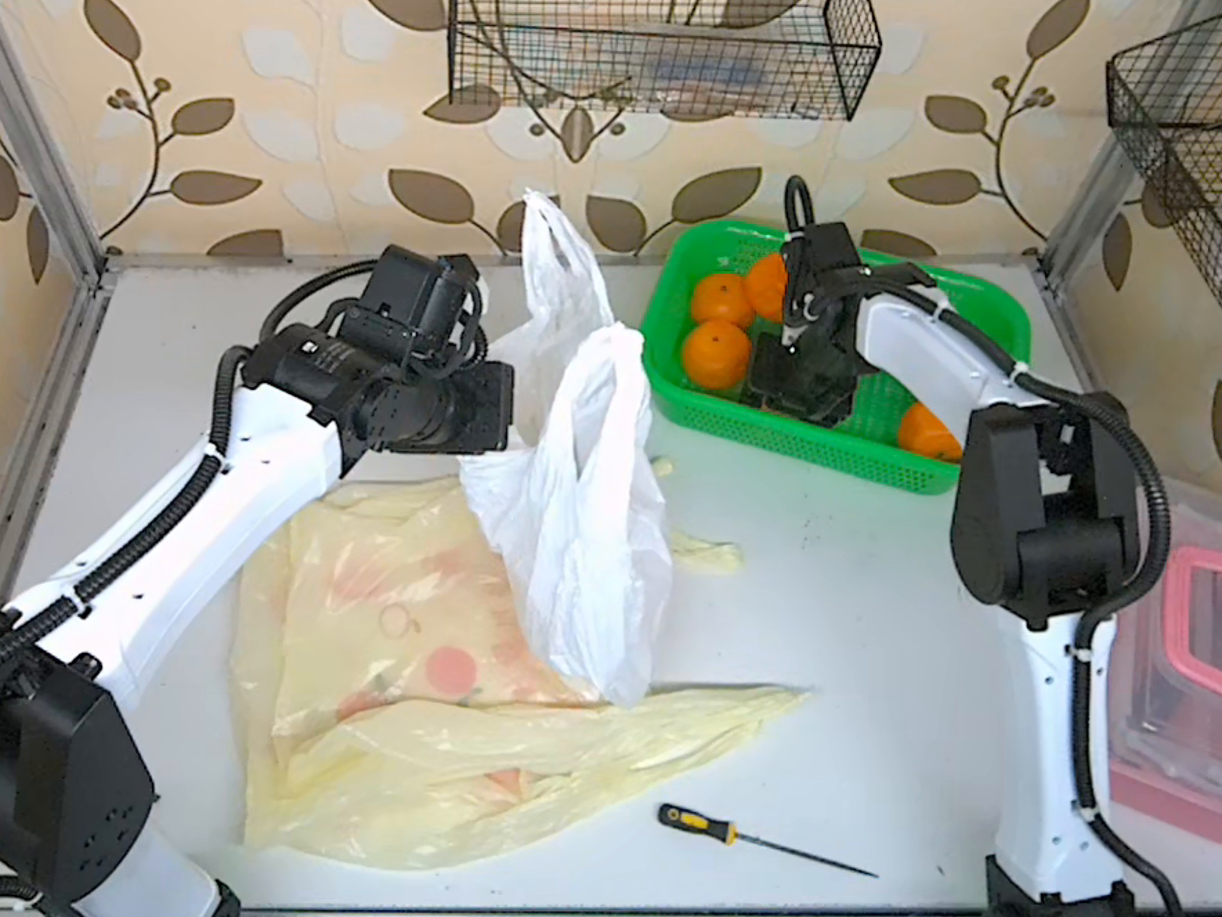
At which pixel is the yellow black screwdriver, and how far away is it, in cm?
(679, 815), 82.2 cm
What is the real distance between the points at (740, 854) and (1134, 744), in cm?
31.0
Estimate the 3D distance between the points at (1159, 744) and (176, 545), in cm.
73.0
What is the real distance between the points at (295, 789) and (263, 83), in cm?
69.2
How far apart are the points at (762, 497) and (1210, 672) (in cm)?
38.8
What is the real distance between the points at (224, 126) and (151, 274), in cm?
22.5
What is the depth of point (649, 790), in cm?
84.4
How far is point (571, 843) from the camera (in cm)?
81.6
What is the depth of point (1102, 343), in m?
1.20
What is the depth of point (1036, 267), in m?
1.25
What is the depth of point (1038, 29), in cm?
102.0
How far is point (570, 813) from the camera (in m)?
0.81
